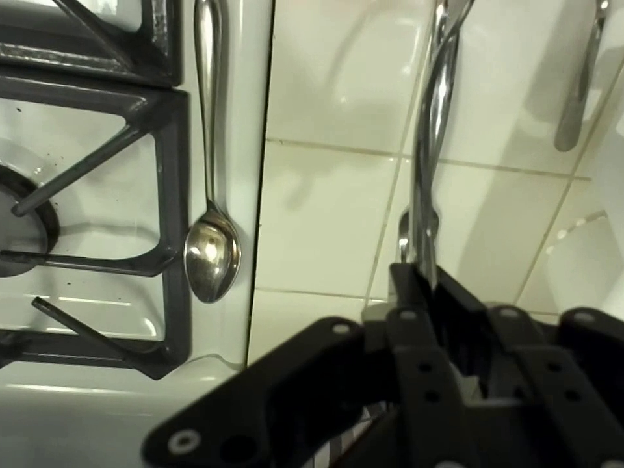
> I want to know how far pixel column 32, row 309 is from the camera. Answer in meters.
approximately 0.383 meters
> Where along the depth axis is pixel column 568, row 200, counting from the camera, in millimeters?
approximately 300 millimeters
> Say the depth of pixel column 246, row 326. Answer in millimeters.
approximately 364 millimeters
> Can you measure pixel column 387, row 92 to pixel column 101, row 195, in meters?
approximately 0.206 meters
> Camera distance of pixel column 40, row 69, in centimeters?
approximately 25.8 centimeters
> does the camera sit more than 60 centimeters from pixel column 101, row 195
no
